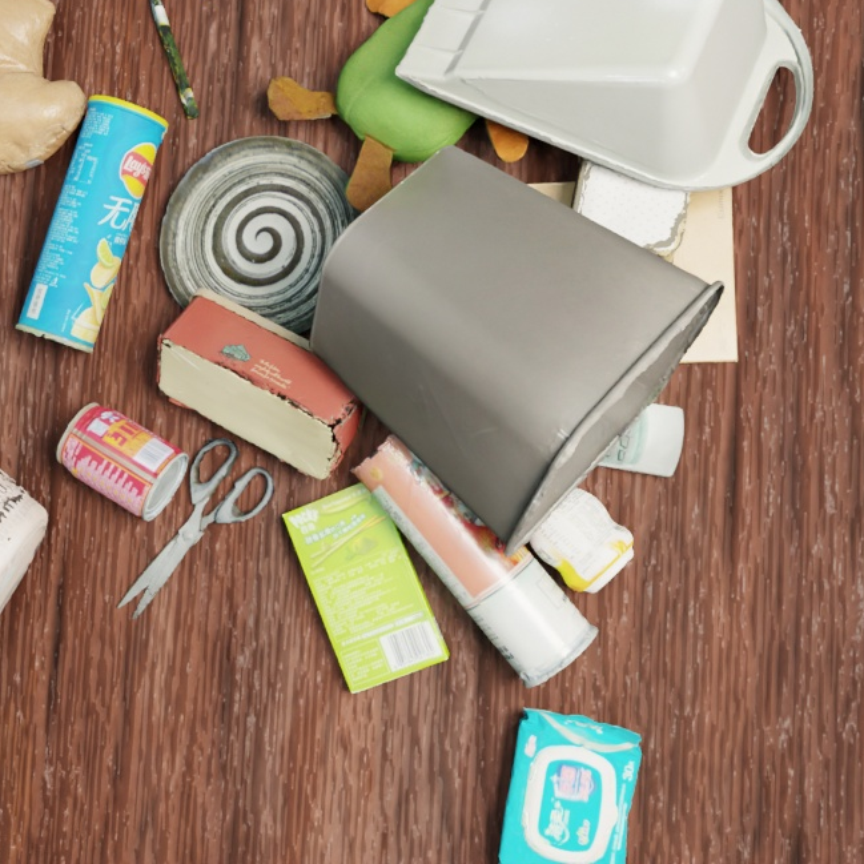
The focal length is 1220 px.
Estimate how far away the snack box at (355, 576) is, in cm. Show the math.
Opposite edges: (330, 494), (400, 677)
Physical size across the line of sight ~ 15.9 cm
Size in the image = sqrt((400 - 330)**2 + (677 - 494)**2) = 196 px
Depth = focal length * physical size / size in the image = 1220 * 15.9 / 196 = 99.0 cm
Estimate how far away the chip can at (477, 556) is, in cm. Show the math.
Opposite edges: (380, 444), (567, 665)
Physical size across the line of sight ~ 22.5 cm
Size in the image = sqrt((567 - 380)**2 + (665 - 444)**2) = 289 px
Depth = focal length * physical size / size in the image = 1220 * 22.5 / 289 = 95.0 cm
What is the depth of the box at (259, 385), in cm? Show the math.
Opposite edges: (164, 331), (356, 435)
Physical size across the line of sight ~ 17.6 cm
Size in the image = sqrt((356 - 164)**2 + (435 - 331)**2) = 218 px
Depth = focal length * physical size / size in the image = 1220 * 17.6 / 218 = 98.5 cm
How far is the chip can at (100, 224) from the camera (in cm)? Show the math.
Opposite edges: (129, 102), (52, 341)
Physical size across the line of sight ~ 21.6 cm
Size in the image = sqrt((129 - 52)**2 + (341 - 102)**2) = 251 px
Depth = focal length * physical size / size in the image = 1220 * 21.6 / 251 = 105.0 cm
